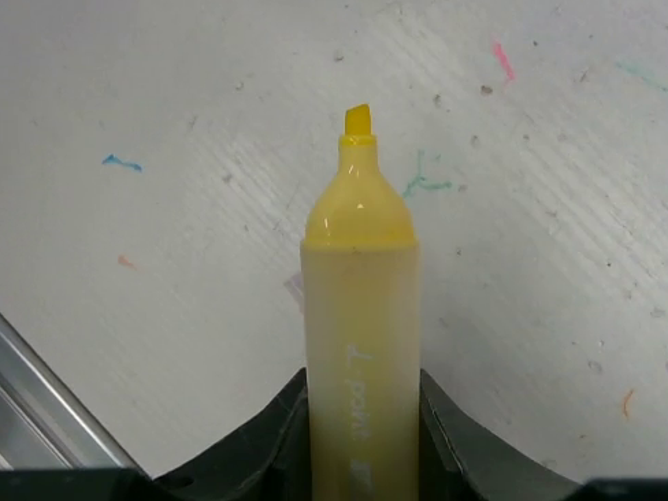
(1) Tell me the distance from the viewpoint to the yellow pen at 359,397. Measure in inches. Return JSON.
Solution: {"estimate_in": 4.3}
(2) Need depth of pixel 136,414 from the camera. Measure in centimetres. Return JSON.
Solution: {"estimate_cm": 20.8}
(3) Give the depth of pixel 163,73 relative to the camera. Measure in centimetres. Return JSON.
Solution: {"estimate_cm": 20.2}
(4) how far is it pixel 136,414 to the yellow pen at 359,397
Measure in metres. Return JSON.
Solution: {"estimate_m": 0.132}
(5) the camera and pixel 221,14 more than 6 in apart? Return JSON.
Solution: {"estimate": true}
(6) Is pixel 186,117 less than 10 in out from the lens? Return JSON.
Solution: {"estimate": true}
